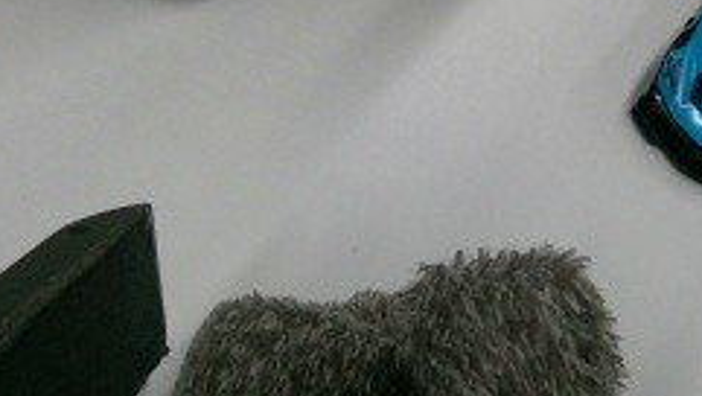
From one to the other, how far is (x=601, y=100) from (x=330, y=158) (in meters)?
0.107

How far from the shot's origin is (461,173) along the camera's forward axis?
0.733 ft

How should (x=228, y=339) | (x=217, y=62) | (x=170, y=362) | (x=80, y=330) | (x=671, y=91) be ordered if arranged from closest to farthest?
(x=80, y=330) < (x=228, y=339) < (x=170, y=362) < (x=671, y=91) < (x=217, y=62)

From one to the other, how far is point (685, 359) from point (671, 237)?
42 millimetres

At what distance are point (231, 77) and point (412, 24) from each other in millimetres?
79

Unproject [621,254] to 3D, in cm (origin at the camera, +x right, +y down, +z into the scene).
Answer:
(8.9, 1.9, 20.1)

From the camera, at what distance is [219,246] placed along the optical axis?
214 millimetres

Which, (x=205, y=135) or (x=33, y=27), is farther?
(x=33, y=27)

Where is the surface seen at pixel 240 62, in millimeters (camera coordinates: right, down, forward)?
(-45, -55, 261)

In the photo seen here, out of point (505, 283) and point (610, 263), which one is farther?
point (610, 263)

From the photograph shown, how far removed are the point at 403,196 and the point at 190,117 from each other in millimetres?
89

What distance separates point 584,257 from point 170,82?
0.558 feet

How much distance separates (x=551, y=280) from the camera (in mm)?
109

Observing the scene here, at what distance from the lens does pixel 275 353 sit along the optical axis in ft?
0.473

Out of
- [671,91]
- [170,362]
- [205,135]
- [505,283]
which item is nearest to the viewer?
[505,283]

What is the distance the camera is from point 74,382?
76 mm

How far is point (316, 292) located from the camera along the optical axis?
0.662 feet

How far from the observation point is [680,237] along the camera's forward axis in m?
0.203

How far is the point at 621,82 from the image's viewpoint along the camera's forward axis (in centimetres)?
24.2

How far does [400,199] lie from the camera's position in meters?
0.219

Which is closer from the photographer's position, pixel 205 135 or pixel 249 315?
pixel 249 315

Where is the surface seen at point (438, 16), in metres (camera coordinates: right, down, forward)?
(0.038, -0.079, 0.270)

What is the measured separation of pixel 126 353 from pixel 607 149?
18.9 centimetres
